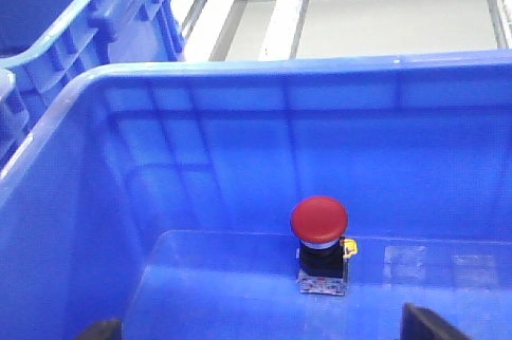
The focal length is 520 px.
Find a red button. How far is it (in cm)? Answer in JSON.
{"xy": [318, 216], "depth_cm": 32.6}
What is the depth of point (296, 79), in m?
0.303
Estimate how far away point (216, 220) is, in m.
0.415
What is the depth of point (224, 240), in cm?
41.9
